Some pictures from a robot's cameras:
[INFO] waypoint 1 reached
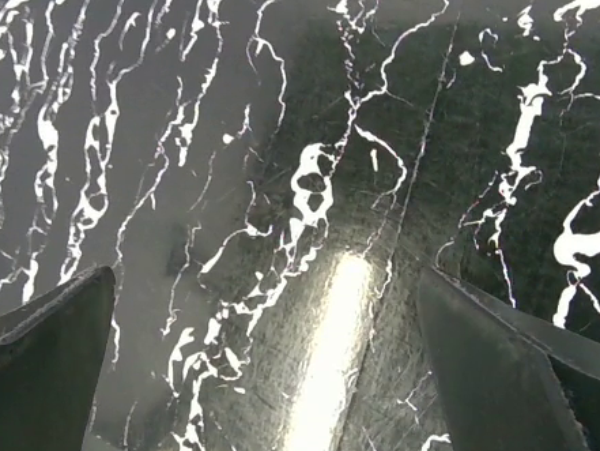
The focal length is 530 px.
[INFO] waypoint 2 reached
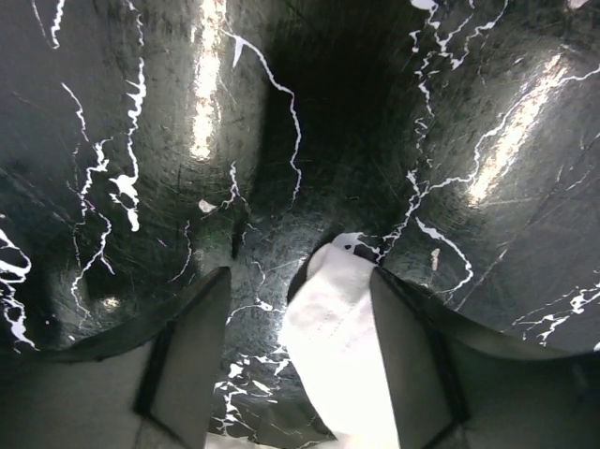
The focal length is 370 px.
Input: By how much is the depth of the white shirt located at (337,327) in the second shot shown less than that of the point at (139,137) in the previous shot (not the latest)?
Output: 18.2 cm
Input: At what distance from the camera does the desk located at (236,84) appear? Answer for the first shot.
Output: ~31.3 cm
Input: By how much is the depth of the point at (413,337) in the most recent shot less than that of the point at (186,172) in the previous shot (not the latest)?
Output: 23.0 cm
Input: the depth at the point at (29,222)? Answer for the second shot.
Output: ~15.4 cm
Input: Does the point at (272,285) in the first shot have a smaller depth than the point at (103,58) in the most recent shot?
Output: no
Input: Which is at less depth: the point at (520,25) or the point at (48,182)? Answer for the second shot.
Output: the point at (520,25)
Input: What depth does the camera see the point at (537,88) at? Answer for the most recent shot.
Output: ~10.2 cm
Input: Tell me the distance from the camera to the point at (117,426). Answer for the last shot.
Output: ~6.2 cm
